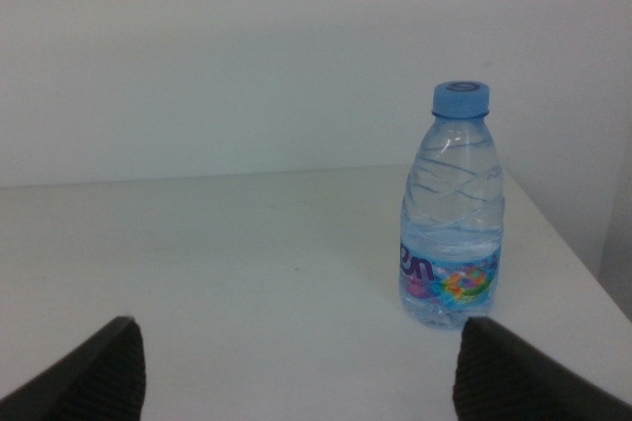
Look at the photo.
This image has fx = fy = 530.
**If x were measured leftward from the right edge, which of the bottle at (x=454, y=202) and the image centre would have the higher x, the object or the centre?**
the centre

**In the camera's view, which way, left or right, should the bottle at (x=454, y=202) be pushed to move it away from the gripper?**
right

